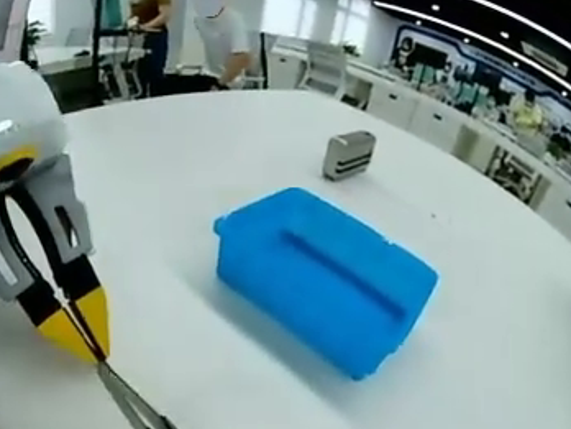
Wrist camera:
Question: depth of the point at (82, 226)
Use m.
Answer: The camera is separated from the point at (82, 226) by 0.182 m.

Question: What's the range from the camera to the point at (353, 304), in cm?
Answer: In this image, the depth of the point at (353, 304) is roughly 30.3 cm.

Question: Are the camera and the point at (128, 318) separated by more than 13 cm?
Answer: Yes.

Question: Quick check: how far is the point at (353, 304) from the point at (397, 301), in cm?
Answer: The estimated distance from the point at (397, 301) to the point at (353, 304) is 4.7 cm.

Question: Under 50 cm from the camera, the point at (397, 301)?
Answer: Yes.

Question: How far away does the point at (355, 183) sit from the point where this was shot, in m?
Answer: The distance between the lens and the point at (355, 183) is 0.554 m.

